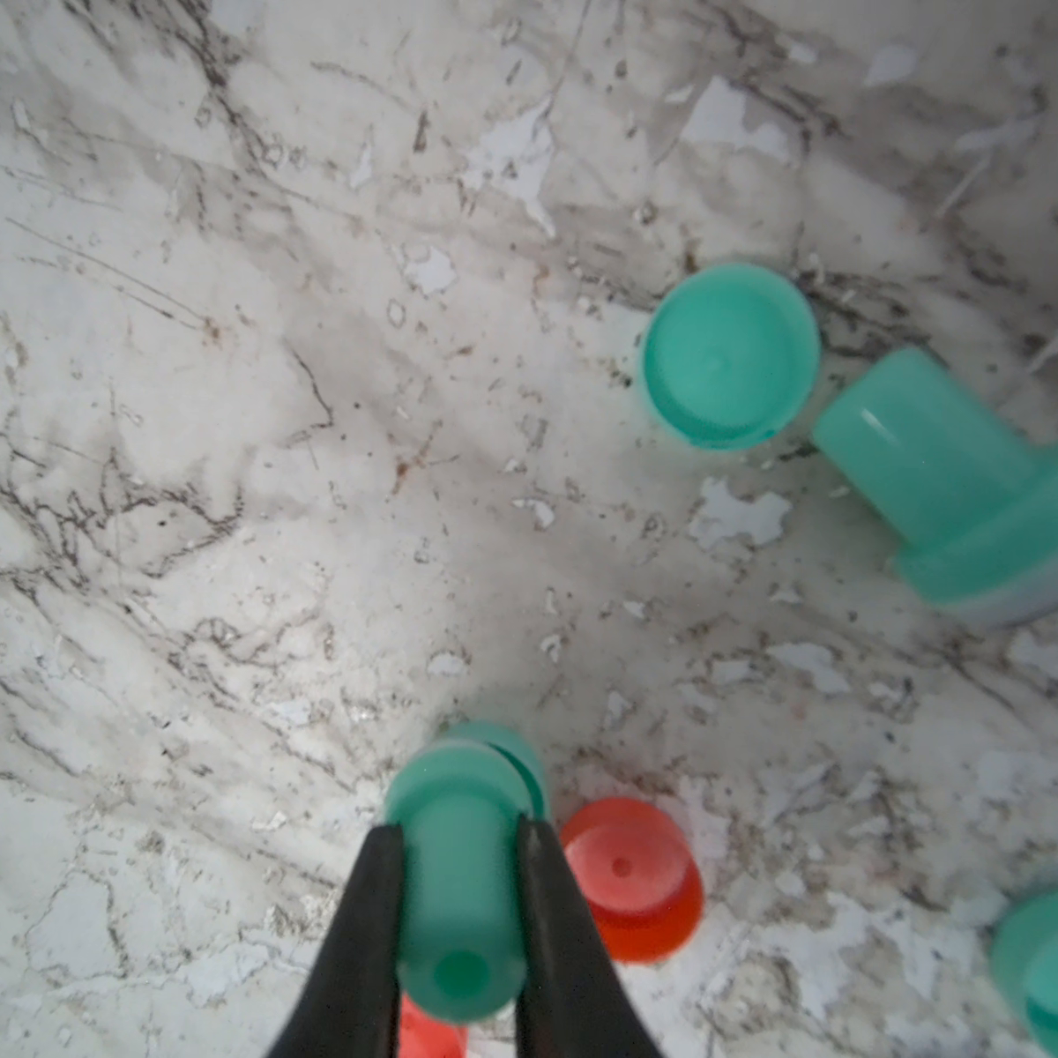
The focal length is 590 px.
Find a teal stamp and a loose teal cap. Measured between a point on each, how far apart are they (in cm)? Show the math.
Teal stamp: at (452, 880), depth ~ 7.9 cm
Loose teal cap: at (730, 353), depth ~ 9.8 cm
Offset in the image plane ~ 8.4 cm
Depth offset = 9.8 - 7.9 = 1.9 cm
Straight-line distance = sqrt(offset in the image plane**2 + depth offset**2) = sqrt(8.4**2 + 1.9**2) = 8.6 cm
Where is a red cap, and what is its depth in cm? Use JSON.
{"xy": [629, 880], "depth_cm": 11.4}
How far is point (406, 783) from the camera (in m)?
0.09
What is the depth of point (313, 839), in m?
0.13
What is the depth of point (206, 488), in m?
0.12
